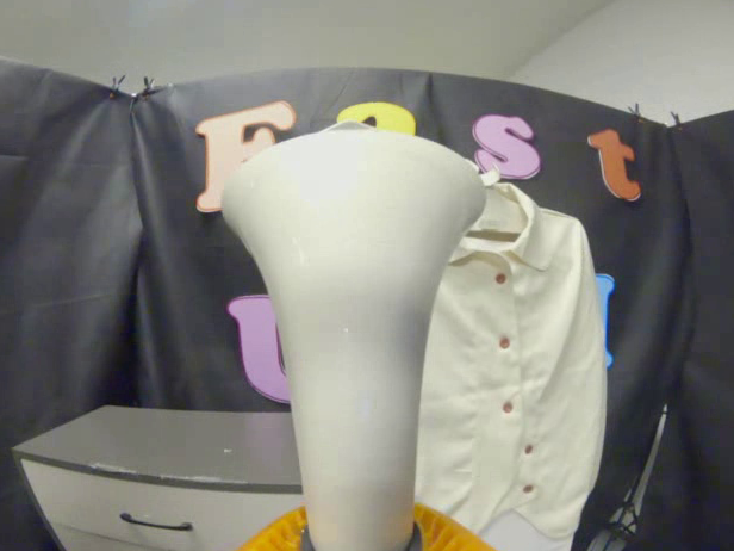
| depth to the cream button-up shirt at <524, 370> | 0.473 meters |
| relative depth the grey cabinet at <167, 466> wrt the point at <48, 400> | -0.141 meters |
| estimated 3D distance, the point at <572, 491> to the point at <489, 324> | 0.320 meters |
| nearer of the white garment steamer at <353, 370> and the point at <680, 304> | the white garment steamer at <353, 370> |
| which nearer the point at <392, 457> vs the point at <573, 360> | the point at <392, 457> |
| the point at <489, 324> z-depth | 0.485 meters |
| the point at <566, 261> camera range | 0.513 meters |
